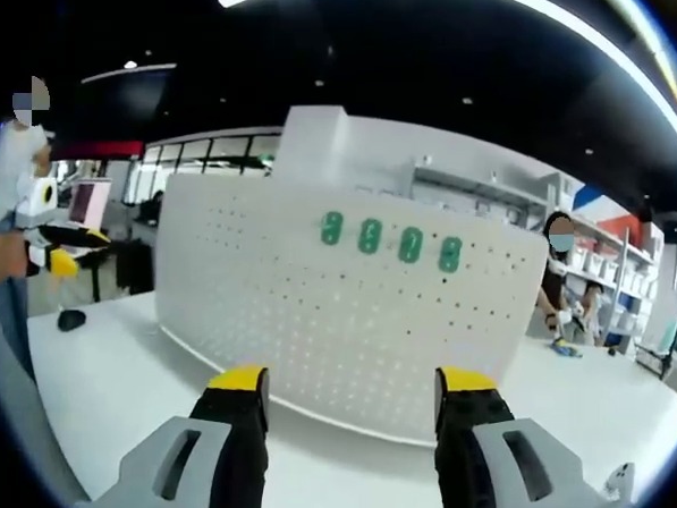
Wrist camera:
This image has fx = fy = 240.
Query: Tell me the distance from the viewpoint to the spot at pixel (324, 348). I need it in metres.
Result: 0.328 metres
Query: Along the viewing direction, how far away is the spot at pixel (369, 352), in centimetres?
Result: 31.0 centimetres
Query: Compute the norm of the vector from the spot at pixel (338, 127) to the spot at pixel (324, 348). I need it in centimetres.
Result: 283.8 centimetres
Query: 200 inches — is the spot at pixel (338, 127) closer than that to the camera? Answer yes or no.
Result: Yes
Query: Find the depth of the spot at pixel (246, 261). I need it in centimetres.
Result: 35.9 centimetres
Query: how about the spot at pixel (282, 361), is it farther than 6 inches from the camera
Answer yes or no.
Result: Yes
